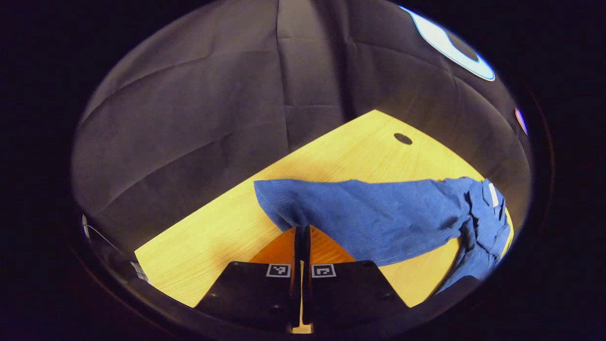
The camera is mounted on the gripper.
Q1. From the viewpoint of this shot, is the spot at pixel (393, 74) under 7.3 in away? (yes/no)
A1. No

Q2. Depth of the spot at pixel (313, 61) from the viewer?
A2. Approx. 14.7 in

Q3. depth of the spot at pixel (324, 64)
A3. Approx. 15.0 in

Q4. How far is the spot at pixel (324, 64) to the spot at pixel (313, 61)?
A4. Approx. 1.5 in

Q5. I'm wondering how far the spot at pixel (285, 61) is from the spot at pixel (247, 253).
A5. Approx. 21.3 in

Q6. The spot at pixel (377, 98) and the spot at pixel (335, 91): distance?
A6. Approx. 5.7 in

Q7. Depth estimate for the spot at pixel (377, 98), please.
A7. Approx. 16.0 in

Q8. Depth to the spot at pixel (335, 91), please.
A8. Approx. 18.1 in

